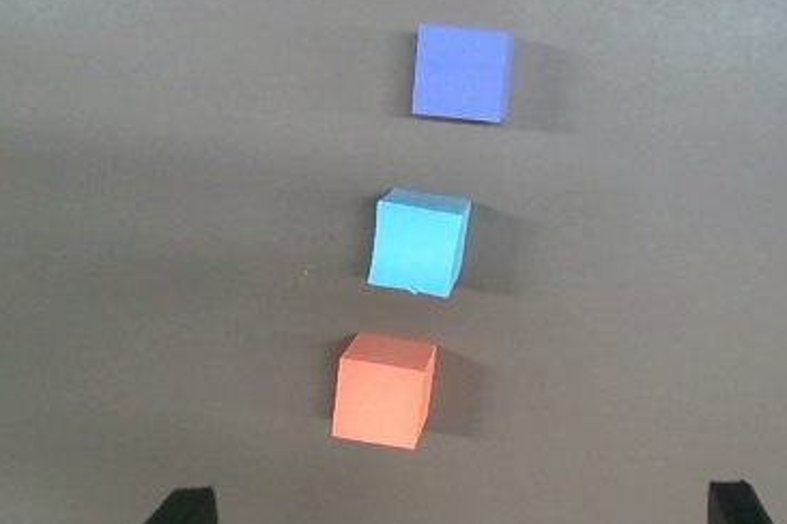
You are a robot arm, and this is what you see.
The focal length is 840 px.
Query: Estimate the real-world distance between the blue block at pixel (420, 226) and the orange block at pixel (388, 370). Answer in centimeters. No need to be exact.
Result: It comes to 11 cm.
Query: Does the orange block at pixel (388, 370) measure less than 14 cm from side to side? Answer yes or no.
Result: Yes
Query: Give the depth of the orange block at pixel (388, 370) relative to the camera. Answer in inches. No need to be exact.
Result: That's 24 in.
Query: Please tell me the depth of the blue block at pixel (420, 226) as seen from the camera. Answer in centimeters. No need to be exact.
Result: The camera is 57 cm from the blue block at pixel (420, 226).
